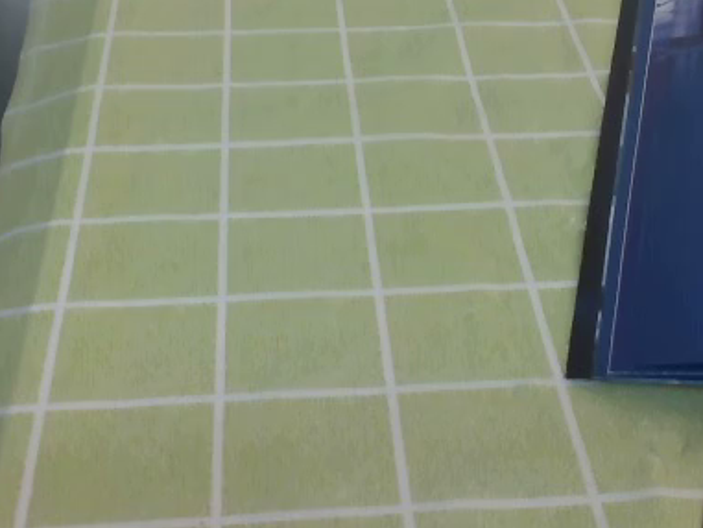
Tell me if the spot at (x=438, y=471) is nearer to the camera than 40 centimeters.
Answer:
Yes.
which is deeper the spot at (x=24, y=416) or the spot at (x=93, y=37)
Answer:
The spot at (x=93, y=37).
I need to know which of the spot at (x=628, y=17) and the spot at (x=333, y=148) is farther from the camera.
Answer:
The spot at (x=628, y=17).
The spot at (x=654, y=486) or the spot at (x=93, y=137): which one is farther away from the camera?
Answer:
The spot at (x=93, y=137).
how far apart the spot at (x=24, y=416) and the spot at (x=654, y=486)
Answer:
Approx. 18.0 centimeters.
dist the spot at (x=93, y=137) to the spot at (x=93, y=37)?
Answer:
Approx. 7.3 centimeters.
